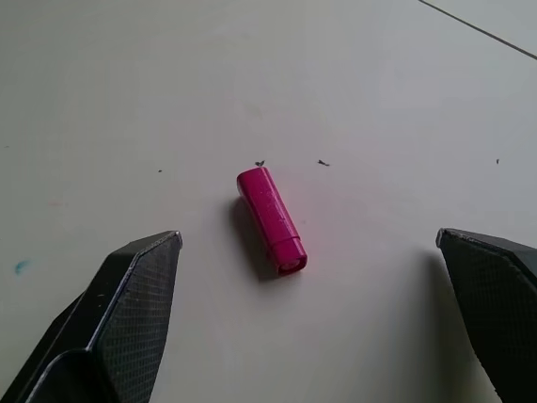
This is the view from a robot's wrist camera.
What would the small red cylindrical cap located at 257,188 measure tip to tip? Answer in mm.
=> 33 millimeters
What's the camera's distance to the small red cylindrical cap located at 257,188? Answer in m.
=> 0.11 meters
